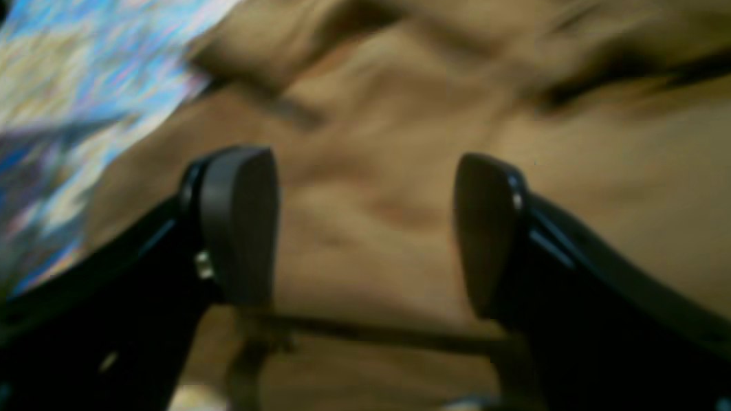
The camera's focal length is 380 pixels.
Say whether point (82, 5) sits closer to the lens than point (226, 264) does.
No
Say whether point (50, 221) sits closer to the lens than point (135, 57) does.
Yes
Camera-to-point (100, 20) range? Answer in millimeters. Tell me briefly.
Seen from the camera, point (100, 20) lies at a depth of 259 millimetres.
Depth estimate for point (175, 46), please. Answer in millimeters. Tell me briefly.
The z-distance from the camera to point (175, 46) is 243 millimetres.
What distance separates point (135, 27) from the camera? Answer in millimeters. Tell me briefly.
In this image, the depth of point (135, 27) is roughly 253 millimetres.
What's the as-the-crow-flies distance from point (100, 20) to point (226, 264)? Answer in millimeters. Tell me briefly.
In the real scene, point (100, 20) and point (226, 264) are separated by 275 millimetres, point to point.
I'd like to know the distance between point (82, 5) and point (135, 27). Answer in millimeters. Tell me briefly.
A string stretched from point (82, 5) to point (135, 27) would measure 56 millimetres.
